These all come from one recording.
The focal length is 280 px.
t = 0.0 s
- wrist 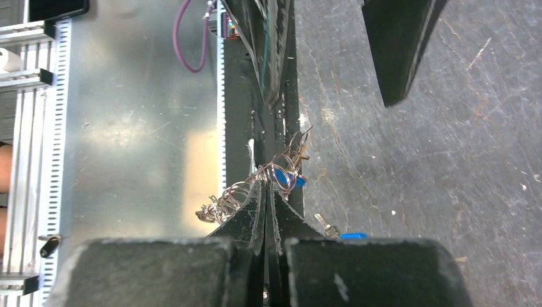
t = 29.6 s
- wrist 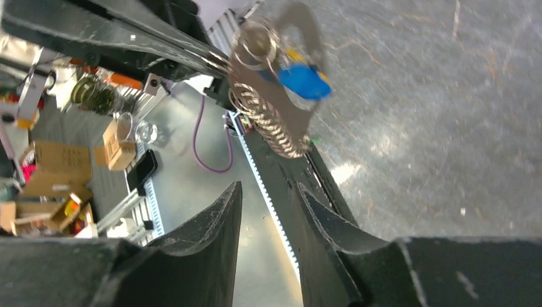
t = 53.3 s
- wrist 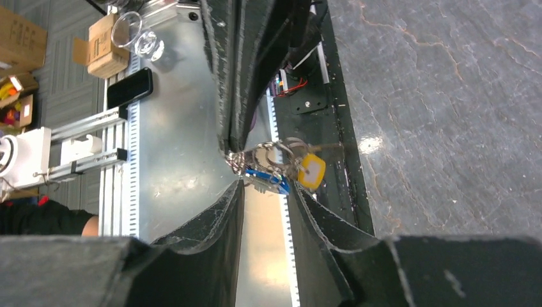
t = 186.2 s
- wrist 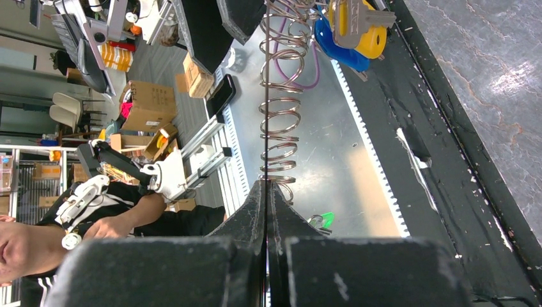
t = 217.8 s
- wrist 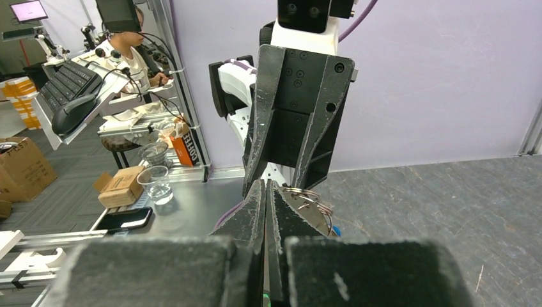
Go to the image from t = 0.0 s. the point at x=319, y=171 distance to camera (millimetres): 487
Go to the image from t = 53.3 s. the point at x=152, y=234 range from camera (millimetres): 595
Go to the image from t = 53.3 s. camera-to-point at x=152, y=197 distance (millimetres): 618
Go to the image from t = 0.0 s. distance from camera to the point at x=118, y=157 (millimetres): 551
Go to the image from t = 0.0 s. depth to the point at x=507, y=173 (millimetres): 440
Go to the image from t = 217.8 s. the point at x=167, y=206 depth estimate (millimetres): 817
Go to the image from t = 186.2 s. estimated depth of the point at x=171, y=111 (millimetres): 2951
